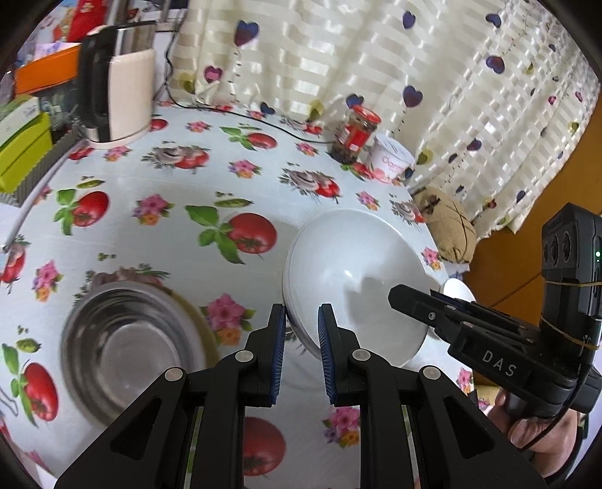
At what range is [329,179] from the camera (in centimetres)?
44.0

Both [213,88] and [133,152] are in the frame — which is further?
[213,88]

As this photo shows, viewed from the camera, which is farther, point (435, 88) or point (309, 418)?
point (435, 88)

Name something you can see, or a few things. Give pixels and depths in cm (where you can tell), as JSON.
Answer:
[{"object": "kettle", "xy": [117, 83]}, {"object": "steel bowl", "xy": [127, 346], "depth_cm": 15.3}, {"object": "large white bowl", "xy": [354, 278], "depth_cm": 18.0}]

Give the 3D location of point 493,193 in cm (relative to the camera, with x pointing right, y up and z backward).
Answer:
(78.9, 24.2, -67.5)

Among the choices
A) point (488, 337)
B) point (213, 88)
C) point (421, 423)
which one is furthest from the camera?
point (213, 88)

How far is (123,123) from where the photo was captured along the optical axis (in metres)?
0.27

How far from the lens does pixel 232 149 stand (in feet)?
1.28

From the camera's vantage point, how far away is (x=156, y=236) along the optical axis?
0.802 feet

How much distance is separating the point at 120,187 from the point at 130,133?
14.0cm

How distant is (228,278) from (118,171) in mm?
264

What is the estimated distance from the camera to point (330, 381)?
71mm

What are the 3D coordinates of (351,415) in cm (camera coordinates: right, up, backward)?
(5.8, -18.1, -20.6)

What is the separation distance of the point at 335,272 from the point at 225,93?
1.718 feet

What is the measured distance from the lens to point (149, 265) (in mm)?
222

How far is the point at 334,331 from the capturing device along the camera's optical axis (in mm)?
91

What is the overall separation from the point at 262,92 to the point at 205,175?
0.30 m

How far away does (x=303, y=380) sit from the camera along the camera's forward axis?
217mm
